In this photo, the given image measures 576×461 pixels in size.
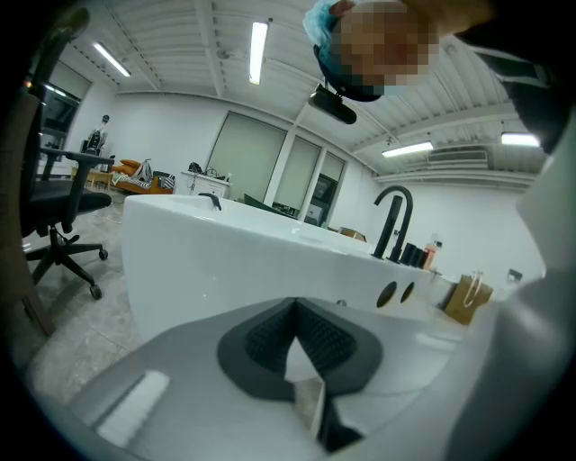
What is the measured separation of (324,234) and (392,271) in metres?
0.661

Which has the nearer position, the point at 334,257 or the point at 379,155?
the point at 334,257

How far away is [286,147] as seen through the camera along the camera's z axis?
283.6 centimetres

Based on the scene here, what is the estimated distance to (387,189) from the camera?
0.468 metres

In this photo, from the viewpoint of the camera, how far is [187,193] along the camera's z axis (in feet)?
6.900

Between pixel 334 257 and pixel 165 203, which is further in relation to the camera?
pixel 334 257

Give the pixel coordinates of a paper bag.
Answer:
(467, 296)

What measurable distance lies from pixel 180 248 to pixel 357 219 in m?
4.109

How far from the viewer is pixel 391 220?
323mm

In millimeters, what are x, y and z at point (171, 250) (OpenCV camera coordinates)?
(-170, 30, 156)

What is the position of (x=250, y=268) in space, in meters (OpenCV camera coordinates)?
(-0.060, 0.059, 0.195)

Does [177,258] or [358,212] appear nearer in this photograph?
[177,258]

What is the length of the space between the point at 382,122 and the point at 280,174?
2.336m

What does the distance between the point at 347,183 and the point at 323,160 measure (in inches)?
35.37

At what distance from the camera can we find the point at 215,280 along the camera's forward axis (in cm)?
18.1

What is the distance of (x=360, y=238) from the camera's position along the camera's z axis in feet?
8.213

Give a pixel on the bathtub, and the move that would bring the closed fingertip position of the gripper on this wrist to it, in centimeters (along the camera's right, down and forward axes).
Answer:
[225, 262], offset (-10.2, -0.6, 7.2)

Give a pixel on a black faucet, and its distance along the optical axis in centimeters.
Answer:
(394, 216), 31.9 centimeters

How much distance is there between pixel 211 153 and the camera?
8.211ft

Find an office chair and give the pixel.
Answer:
(64, 216)

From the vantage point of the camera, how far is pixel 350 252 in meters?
0.273
